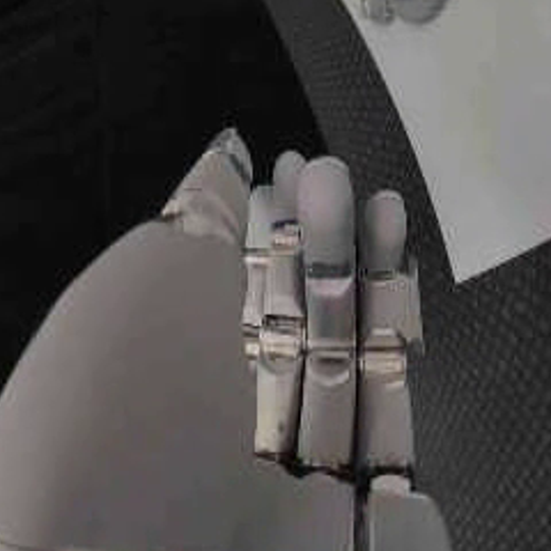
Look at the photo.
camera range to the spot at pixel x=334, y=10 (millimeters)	258
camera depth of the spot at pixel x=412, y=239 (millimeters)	237
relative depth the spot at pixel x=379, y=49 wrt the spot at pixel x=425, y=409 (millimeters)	-38
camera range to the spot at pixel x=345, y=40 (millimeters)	258
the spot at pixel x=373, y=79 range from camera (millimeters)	238
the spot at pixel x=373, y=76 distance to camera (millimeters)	238
